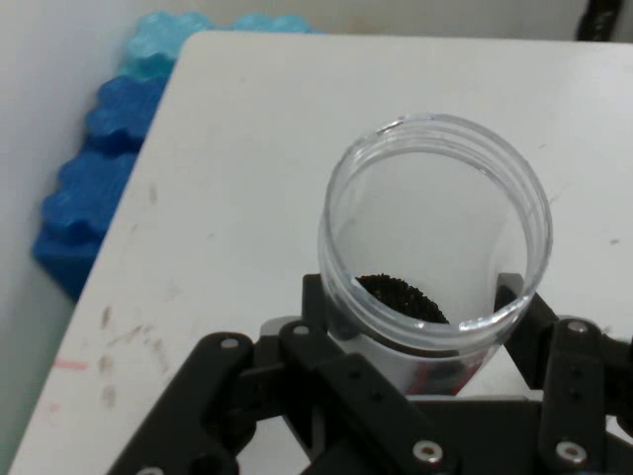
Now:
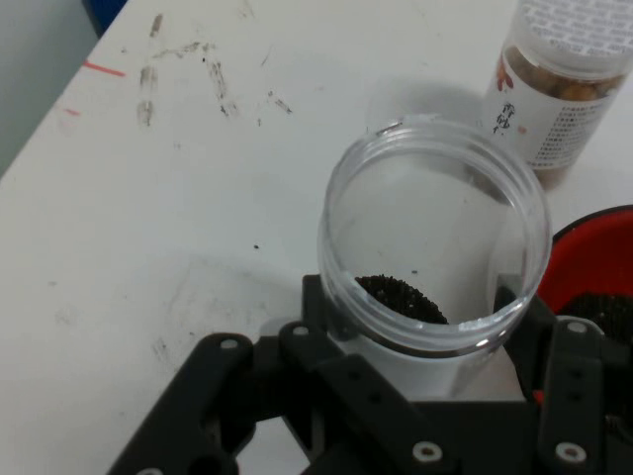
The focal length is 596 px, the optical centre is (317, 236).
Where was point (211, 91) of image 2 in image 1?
[154, 370]
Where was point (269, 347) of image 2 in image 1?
on the gripper
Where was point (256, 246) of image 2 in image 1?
out of view
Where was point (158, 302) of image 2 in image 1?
out of view
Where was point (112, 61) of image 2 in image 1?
[74, 359]
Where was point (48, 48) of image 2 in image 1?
[17, 319]
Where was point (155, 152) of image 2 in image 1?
[118, 435]
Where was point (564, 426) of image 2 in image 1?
on the gripper
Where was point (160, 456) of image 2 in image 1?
on the gripper
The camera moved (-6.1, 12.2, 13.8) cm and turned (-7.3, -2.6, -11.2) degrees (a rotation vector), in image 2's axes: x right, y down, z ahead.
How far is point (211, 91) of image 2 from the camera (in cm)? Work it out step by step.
Match in image 1: (154, 370)
Lens distortion: small
With the camera's turn undone = (154, 370) rotated by (7.3, 2.6, 11.2) degrees = (170, 261)
Parallax in y = 261 - 91 = 170 px
Pixels from centre = 261 - 236 = 25 px
Depth = (focal length · move down - pixels from centre · move ahead) / parallax = (596 · 12.2 - 25 · 13.8) / 170 = (7271.2 - 345) / 170 = 6926.2 / 170 = 40.7 cm
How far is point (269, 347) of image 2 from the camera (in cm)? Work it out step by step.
Match in image 1: it moves with the camera, so can't triangulate
Estimated depth ≈ 14.9 cm
